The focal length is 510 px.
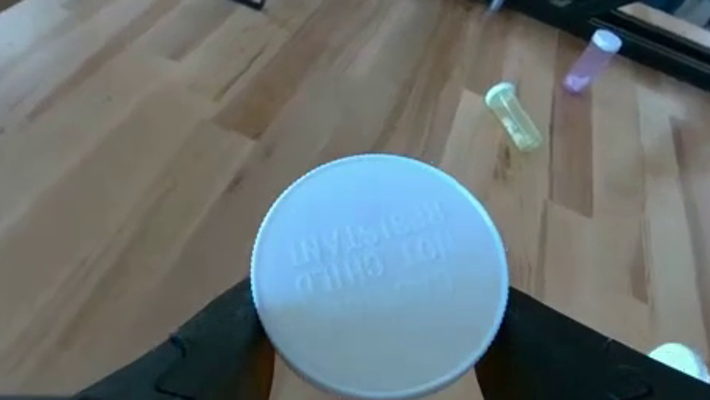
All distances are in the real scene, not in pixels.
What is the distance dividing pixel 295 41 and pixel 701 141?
0.432 m

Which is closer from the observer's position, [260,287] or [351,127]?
[260,287]

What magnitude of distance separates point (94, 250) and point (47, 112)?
118 mm

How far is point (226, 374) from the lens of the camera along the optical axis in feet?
0.214

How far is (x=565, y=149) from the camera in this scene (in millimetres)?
468

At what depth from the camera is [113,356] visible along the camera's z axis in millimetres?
248

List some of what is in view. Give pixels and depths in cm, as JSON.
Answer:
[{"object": "white cap", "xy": [381, 276], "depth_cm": 8.8}]

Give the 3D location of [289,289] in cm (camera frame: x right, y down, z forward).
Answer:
(-1.1, 1.5, 8.7)

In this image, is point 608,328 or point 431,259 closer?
point 431,259

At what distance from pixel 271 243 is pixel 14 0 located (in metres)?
0.182

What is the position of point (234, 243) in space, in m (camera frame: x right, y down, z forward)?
(-0.075, 0.027, 0.310)

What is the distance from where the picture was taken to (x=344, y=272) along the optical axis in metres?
0.088

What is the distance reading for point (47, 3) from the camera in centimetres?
40.3

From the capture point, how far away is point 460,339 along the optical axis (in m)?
0.084

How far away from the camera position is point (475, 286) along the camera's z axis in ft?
0.286

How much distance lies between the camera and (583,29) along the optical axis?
0.618 metres

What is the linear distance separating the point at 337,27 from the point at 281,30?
5.9cm

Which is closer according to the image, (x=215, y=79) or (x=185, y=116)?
(x=185, y=116)
